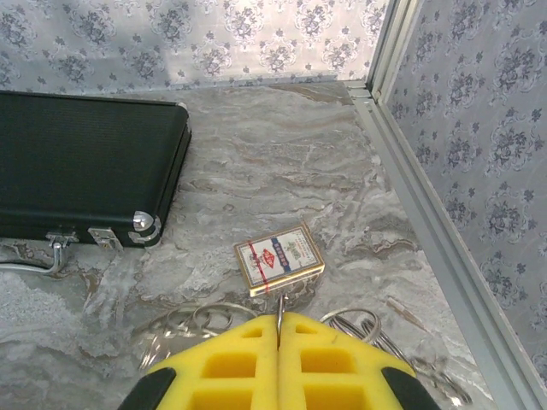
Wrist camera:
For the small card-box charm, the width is 6.2 cm.
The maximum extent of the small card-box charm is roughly 8.8 cm.
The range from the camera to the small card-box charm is 37.3 cm.
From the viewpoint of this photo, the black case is 38.3 cm away.
